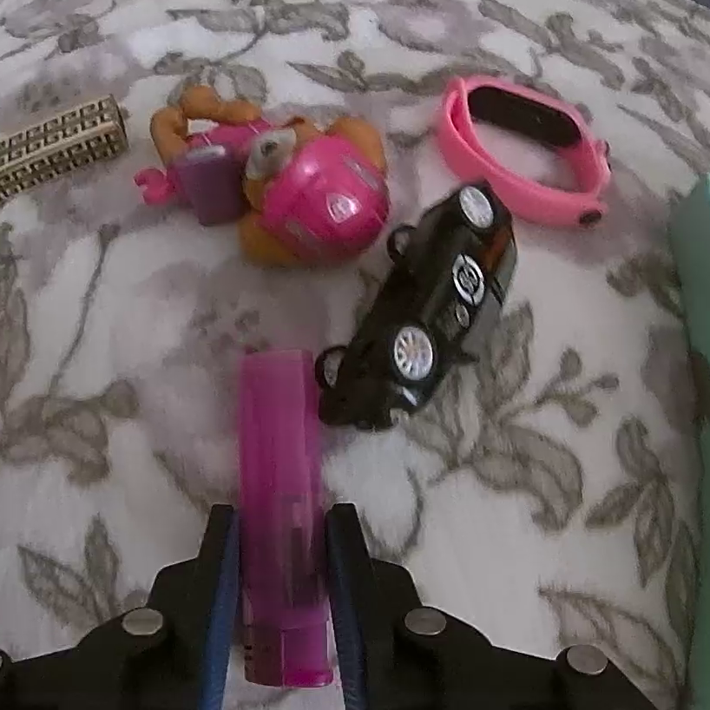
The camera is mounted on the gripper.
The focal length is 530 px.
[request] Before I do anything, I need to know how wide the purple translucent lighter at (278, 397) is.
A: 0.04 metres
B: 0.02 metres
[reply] B
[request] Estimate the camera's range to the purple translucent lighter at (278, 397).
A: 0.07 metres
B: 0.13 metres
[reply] B
